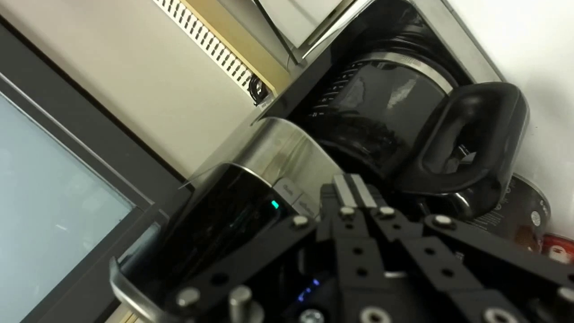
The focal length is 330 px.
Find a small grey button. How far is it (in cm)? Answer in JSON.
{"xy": [285, 187], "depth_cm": 18.8}
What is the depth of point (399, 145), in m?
0.271
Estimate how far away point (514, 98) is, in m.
0.252
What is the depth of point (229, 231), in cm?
18.1
